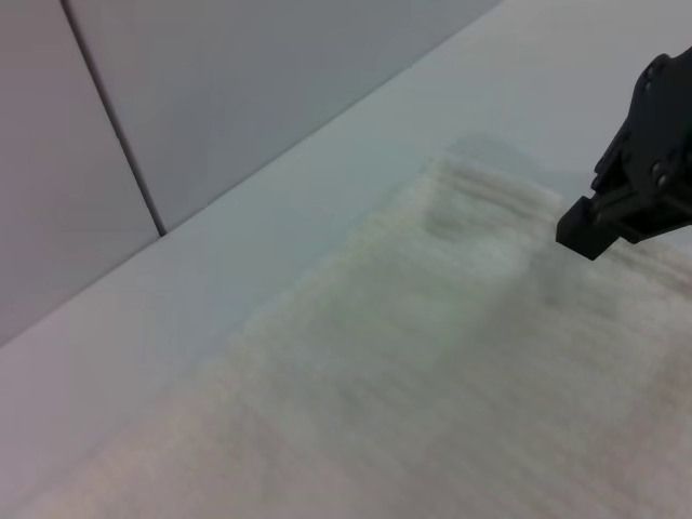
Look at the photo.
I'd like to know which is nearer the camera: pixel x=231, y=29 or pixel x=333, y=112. pixel x=231, y=29
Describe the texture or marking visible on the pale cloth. The cloth has faint ribbed lines running across it, with a raised band near its far edge.
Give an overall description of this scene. A pale, slightly blurry cloth lies on a white surface. Grey panels with a dark seam between them stand behind it at the upper left, and a black gripper part reaches in from the right.
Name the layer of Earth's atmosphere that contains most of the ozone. The stratosphere
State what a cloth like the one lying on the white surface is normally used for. A cloth like this is normally used for wiping or drying things.
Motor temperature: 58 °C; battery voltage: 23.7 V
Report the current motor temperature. The motor temperature is 58 °C.
